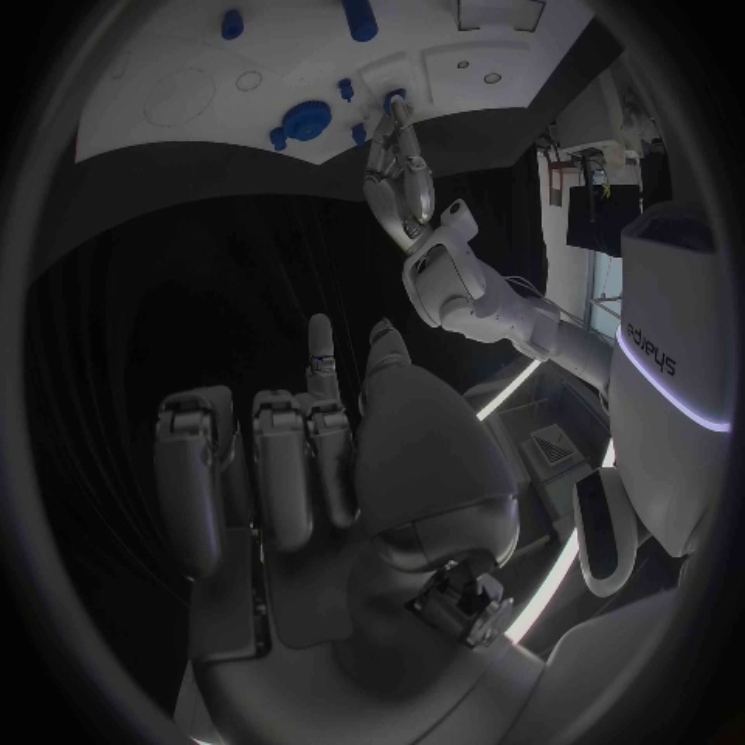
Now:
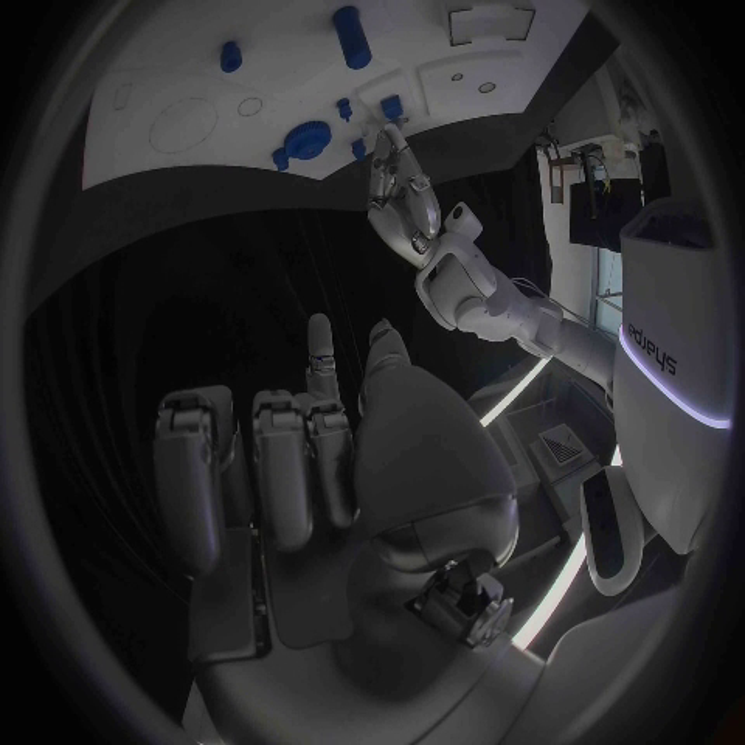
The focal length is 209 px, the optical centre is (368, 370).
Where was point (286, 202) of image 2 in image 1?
[282, 187]
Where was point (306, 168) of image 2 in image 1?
[304, 150]
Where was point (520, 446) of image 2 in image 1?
[511, 445]
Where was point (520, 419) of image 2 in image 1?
[512, 419]
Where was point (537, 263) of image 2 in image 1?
[534, 263]
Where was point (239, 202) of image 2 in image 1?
[234, 184]
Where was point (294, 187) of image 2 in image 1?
[291, 171]
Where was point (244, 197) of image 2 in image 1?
[239, 179]
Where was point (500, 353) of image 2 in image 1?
[493, 353]
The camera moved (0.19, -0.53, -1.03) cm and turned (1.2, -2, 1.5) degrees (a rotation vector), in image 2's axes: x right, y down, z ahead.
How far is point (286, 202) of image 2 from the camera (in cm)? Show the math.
Match in image 1: (282, 187)
Lens distortion: too large to triangulate
Estimated depth ≈ 38.8 cm
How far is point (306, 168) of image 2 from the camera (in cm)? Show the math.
Match in image 1: (304, 150)
Lens distortion: too large to triangulate
Estimated depth ≈ 27.4 cm
